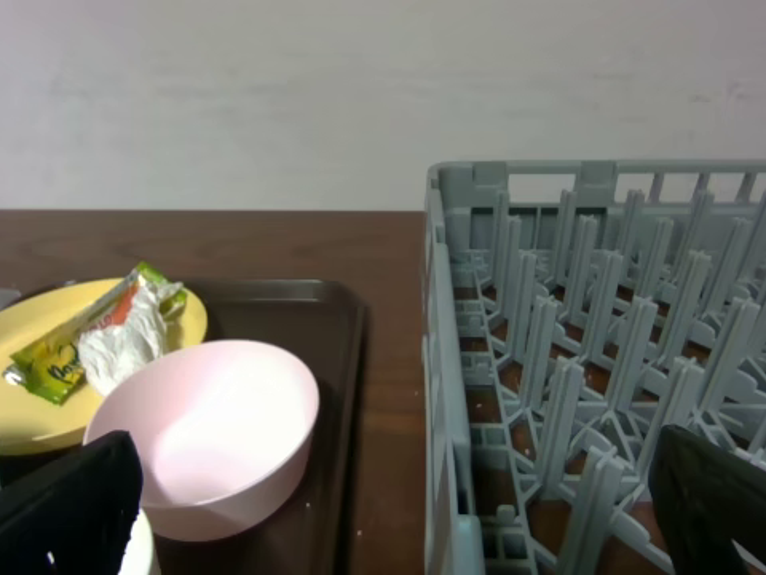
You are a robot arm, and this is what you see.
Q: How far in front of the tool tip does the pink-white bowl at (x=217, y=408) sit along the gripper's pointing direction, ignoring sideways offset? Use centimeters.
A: Approx. 18.3 cm.
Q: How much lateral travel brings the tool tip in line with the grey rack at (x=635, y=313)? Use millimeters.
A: 134 mm to the right, approximately.
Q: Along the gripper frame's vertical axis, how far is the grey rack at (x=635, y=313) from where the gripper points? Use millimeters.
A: The up/down offset of the grey rack at (x=635, y=313) from the tool axis, in the end effector's frame, is 58 mm down.
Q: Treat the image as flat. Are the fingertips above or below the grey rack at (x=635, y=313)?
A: The fingertips appear below the grey rack at (x=635, y=313) in the image.
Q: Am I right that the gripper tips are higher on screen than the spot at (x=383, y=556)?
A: Yes.
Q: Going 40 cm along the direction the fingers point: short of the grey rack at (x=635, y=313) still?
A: No.
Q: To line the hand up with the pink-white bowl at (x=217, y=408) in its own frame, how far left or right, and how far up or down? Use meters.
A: The gripper should go 0.103 m to the left and 0.127 m down.
